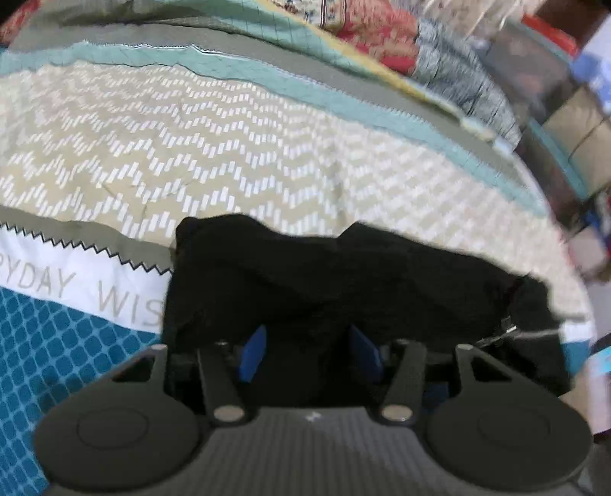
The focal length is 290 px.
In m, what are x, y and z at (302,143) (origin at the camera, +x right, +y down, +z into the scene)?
(-0.012, -0.130, 0.292)

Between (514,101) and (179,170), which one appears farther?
(514,101)

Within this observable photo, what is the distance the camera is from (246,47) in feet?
1.221

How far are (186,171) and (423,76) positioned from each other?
26.02 inches

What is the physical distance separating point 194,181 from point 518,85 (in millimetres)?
1275

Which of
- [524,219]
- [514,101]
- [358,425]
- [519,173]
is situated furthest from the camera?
[514,101]

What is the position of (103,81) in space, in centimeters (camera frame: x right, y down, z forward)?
(-25.6, -22.0, 22.0)

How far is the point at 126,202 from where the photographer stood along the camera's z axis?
0.170 metres

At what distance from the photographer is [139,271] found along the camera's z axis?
157 mm

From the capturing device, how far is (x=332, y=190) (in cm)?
27.1

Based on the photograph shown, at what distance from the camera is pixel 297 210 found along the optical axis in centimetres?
23.9

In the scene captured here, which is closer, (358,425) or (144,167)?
(358,425)

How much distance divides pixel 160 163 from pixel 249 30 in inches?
15.40

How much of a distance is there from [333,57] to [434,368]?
554mm

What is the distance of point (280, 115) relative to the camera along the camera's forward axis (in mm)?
305

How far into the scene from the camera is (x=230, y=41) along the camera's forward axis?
36.6 centimetres

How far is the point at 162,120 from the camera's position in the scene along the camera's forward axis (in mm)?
224

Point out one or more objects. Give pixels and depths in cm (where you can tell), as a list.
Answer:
- patterned bedspread [191, 153]: 22.1 cm
- pants [344, 282]
